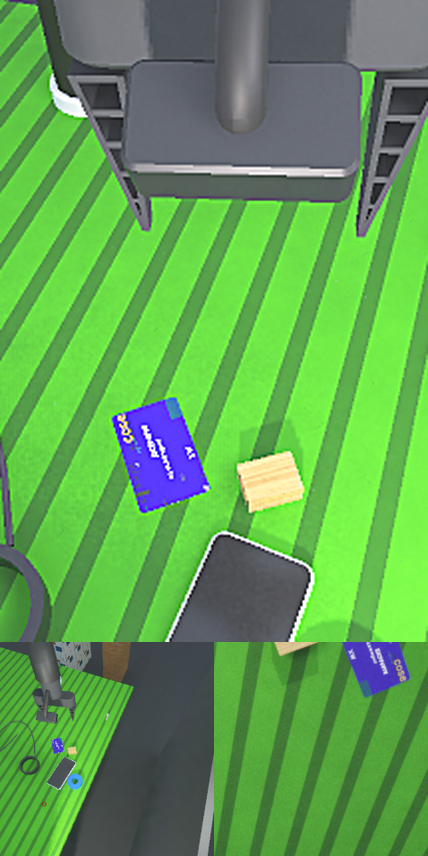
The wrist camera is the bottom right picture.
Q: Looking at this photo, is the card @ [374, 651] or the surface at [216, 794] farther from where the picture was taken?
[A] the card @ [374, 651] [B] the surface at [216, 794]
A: [B]
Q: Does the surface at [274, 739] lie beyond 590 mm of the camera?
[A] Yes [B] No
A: [B]
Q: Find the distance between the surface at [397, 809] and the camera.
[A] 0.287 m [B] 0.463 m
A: [B]
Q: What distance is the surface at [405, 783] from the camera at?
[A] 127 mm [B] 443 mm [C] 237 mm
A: [B]
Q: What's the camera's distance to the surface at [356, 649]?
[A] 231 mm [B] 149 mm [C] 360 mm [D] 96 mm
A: [C]
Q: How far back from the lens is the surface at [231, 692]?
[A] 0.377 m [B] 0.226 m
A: [A]
